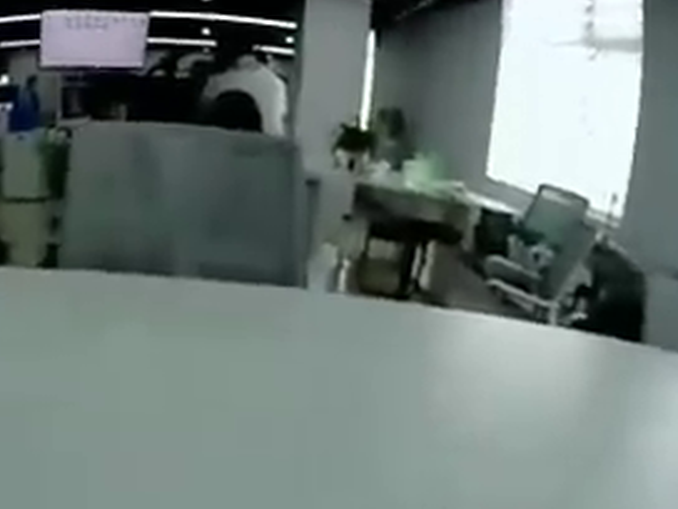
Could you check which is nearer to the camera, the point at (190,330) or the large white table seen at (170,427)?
The large white table seen at (170,427)
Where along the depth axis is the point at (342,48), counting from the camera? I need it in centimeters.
500.1 cm
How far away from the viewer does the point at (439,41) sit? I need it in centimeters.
488.9 cm
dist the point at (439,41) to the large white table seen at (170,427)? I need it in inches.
202.8 in
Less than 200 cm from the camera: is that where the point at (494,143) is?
No
